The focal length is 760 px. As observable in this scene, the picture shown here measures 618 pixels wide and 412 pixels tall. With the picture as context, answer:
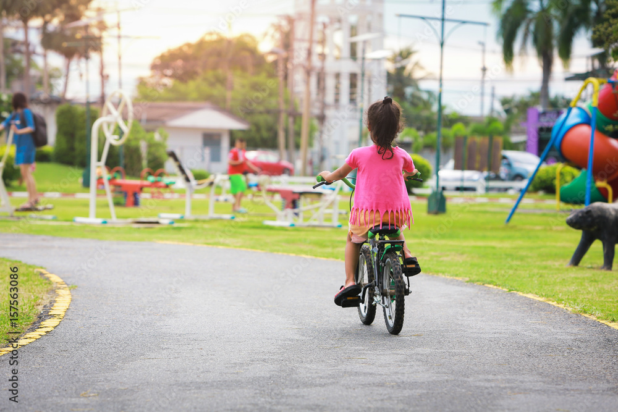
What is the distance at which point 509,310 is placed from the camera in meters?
6.58

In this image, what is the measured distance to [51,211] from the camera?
1731 centimetres

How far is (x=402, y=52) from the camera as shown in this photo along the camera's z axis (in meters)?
67.4

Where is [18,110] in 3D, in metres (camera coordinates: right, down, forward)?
(-5.93, -1.96, 15.52)

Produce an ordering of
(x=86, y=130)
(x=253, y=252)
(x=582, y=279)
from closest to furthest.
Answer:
(x=582, y=279)
(x=253, y=252)
(x=86, y=130)

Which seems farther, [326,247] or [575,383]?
[326,247]

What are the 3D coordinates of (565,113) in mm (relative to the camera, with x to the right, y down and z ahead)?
(5601, -2009, 16578)

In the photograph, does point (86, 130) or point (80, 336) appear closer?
point (80, 336)

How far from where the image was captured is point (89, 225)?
14.1 m

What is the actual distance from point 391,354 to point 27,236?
8771 mm

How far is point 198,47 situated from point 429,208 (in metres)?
55.1

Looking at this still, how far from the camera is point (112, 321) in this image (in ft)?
19.4

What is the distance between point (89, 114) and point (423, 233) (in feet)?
78.9

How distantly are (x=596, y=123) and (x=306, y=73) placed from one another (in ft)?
79.7

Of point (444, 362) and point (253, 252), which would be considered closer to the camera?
point (444, 362)

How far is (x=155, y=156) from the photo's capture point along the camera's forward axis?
3644cm

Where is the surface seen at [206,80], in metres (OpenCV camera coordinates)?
(-8.90, -10.85, 65.75)

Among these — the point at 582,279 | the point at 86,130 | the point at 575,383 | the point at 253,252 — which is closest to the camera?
the point at 575,383

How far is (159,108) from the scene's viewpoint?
175ft

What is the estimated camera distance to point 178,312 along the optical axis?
635 centimetres

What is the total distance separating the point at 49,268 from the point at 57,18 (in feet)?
159

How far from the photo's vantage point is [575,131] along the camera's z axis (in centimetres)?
1750

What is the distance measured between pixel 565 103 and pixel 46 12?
117 feet
